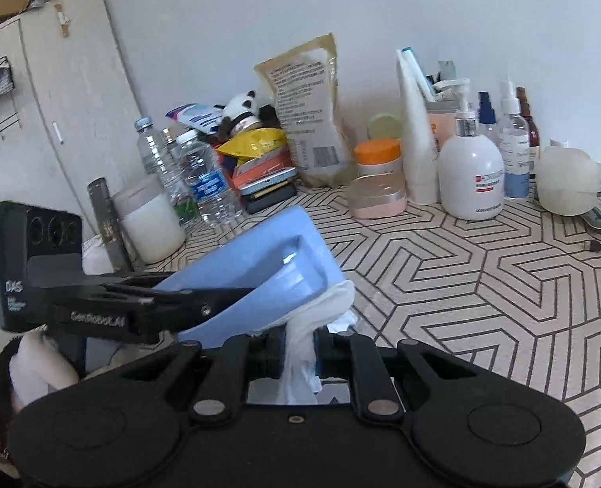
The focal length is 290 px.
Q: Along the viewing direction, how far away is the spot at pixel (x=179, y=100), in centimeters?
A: Around 78.8cm
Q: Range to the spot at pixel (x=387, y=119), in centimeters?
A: Around 41.7cm
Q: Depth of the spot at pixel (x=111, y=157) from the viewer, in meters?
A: Around 0.917m
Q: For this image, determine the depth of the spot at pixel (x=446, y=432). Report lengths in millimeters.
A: Around 42mm
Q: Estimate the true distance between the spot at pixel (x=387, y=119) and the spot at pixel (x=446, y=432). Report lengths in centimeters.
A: Around 45.3cm
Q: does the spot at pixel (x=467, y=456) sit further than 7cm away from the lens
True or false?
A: False
